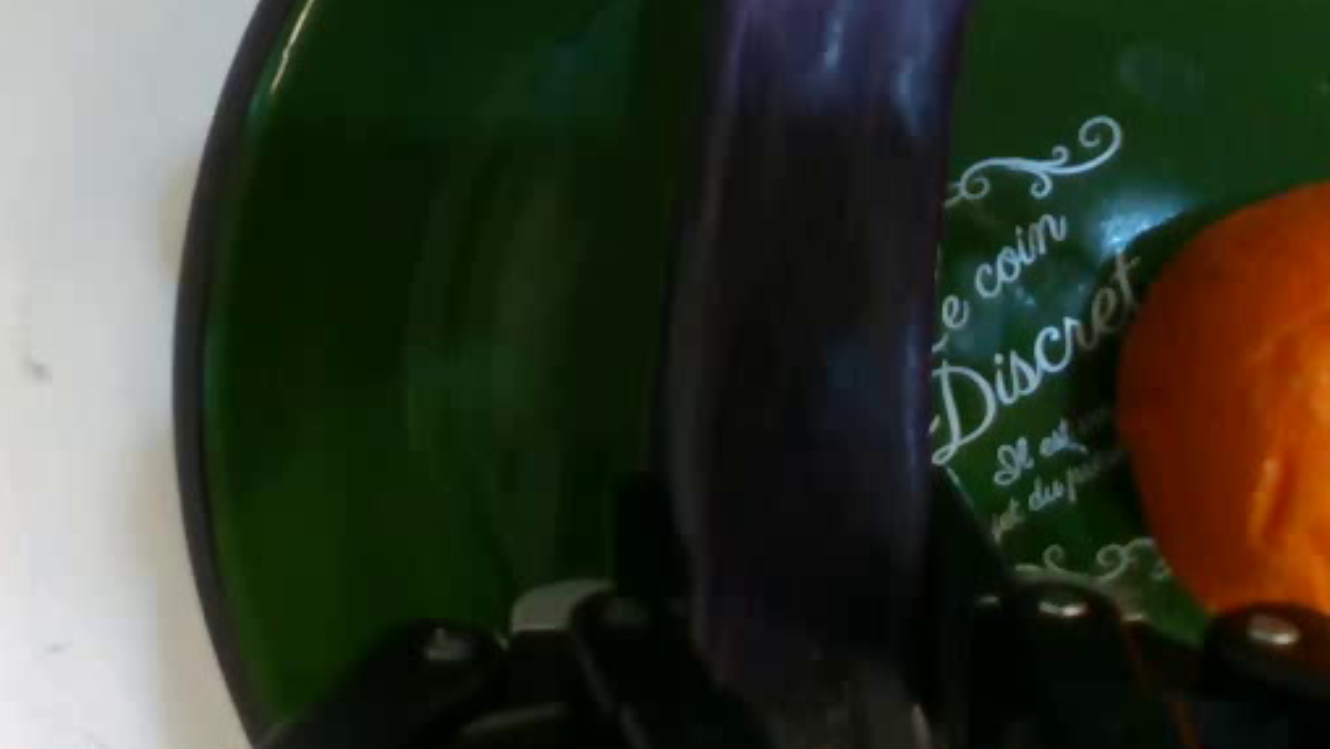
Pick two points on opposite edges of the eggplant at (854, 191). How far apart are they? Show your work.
Actual size: about 2.5 cm
Edges: (708, 175), (942, 201)
Apparent size = sqrt((942 - 708)^2 + (201 - 175)^2) = 235 px
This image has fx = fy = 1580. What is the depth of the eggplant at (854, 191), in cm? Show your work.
Distance from the camera = focal length * actual size / apparent size = 1580 * 2.5 / 235 = 16.8 cm
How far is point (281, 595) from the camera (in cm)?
22.0
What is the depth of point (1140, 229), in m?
0.218
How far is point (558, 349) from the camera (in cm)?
22.9
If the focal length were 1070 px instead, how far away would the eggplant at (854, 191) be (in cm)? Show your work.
Distance from the camera = focal length * actual size / apparent size = 1070 * 2.5 / 235 = 11.4 cm
